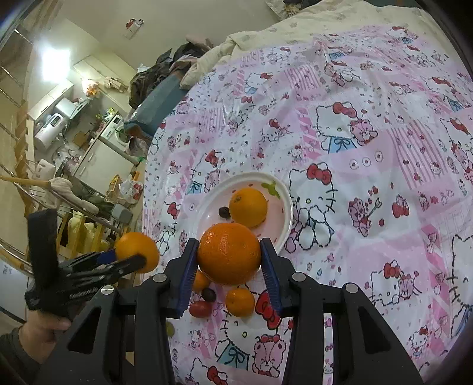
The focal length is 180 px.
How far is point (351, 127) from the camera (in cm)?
24.9
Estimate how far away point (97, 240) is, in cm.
131.1
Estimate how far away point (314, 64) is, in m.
0.351
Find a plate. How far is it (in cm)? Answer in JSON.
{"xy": [276, 226], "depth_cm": 26.9}
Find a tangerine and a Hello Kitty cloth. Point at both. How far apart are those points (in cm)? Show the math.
Tangerine: pixel (248, 203), depth ≈ 27.1 cm
Hello Kitty cloth: pixel (362, 119), depth ≈ 23.5 cm
Offset across the image ≈ 25.1 cm
Depth offset = 27.1 − 23.5 = 3.6 cm
Total distance = √(offset across the image² + depth offset²) = √(25.1² + 3.6²) = 25.4 cm
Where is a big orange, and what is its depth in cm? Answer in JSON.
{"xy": [229, 253], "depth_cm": 9.9}
